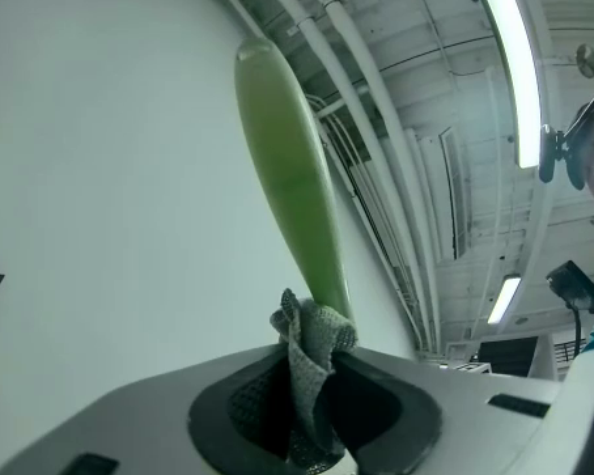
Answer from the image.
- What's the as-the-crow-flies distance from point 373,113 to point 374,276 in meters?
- 1.34 m
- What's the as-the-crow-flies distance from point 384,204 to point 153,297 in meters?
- 1.55 m
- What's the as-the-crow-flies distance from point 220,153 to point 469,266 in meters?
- 2.72 m
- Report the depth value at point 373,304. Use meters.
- 1.59 m
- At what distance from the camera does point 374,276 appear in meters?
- 1.71 m
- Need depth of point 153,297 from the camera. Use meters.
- 0.42 m
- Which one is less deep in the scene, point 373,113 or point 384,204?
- point 373,113
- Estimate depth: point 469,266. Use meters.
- 1.89 m
